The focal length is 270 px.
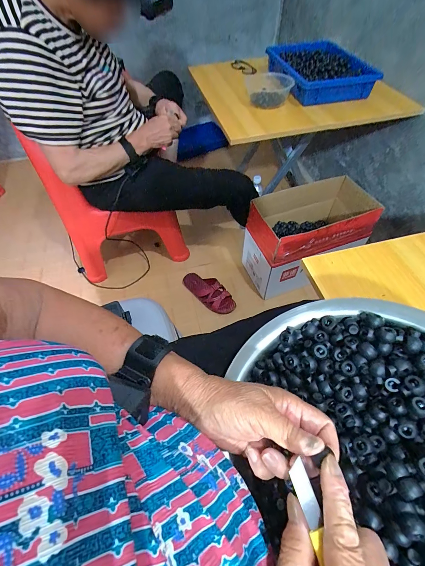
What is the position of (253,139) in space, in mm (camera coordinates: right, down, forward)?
(114, -403, 754)

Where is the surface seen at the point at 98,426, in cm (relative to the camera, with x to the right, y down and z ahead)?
(-7.0, 8.8, 16.5)

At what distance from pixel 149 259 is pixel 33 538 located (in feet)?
3.50

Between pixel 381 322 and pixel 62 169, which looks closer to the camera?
pixel 381 322

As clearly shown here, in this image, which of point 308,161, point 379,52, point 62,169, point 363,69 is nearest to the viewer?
point 62,169

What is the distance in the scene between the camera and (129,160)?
0.75m

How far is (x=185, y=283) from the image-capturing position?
1071mm

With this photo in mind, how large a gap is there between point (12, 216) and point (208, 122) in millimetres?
1298

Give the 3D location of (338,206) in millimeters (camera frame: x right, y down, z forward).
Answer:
(491, -300, 1047)

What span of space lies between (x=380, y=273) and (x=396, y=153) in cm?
76.1

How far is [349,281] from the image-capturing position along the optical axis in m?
0.44

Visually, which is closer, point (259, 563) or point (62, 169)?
point (259, 563)

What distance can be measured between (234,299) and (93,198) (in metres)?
0.60

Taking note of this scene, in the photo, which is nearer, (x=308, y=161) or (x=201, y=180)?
(x=201, y=180)

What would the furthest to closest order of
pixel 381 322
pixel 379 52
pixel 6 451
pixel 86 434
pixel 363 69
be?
pixel 379 52 → pixel 363 69 → pixel 381 322 → pixel 86 434 → pixel 6 451

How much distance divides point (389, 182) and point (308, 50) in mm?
583

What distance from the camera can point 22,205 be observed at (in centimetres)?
141.7

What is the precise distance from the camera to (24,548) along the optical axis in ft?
0.36

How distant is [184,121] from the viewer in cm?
85.2

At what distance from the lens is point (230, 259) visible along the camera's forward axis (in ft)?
3.75

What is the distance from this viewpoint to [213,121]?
1783 millimetres

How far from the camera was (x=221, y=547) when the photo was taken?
0.18 m

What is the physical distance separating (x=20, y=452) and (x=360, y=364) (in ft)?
0.95
